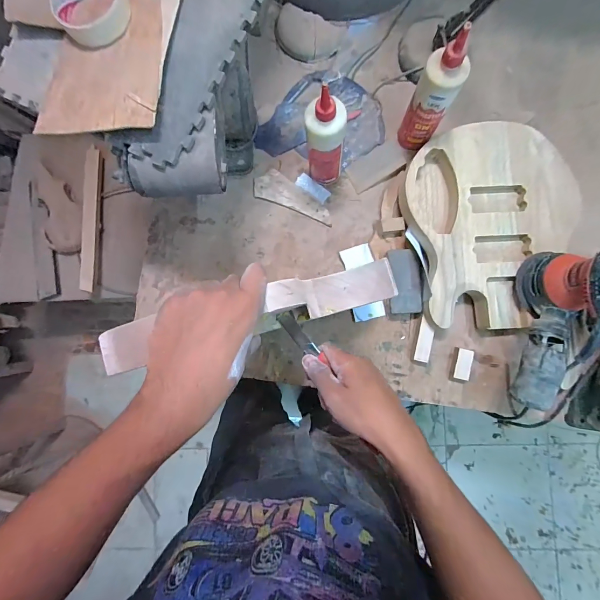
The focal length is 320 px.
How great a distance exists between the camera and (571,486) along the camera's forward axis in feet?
4.122

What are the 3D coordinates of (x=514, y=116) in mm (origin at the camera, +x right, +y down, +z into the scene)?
(431, -369, 645)

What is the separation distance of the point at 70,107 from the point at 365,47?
22.96 inches

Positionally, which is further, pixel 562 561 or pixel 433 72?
pixel 562 561

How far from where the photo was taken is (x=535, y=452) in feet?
4.190

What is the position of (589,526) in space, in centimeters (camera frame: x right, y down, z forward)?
(110.3, 86.3, 122.4)

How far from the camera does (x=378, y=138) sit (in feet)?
2.147

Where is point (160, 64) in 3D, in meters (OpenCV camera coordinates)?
(-0.169, -0.284, 0.387)

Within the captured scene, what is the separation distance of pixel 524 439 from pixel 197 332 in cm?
151.3

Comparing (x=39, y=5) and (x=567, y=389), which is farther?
(x=567, y=389)

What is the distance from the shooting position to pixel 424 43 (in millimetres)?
647

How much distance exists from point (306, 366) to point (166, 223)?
47.6 cm

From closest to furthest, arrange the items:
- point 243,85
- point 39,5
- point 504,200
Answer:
point 39,5 → point 243,85 → point 504,200

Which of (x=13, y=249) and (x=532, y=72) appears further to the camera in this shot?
(x=13, y=249)

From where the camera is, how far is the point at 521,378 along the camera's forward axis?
1.719ft

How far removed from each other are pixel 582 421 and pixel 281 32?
957mm

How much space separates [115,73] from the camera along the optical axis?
0.387 metres

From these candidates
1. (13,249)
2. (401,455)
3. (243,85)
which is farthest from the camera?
(13,249)

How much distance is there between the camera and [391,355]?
62.9 cm

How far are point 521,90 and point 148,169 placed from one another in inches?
28.52

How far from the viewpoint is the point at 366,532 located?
1.145 feet

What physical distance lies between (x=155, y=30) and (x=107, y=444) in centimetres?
46.1

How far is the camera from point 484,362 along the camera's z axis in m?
0.622
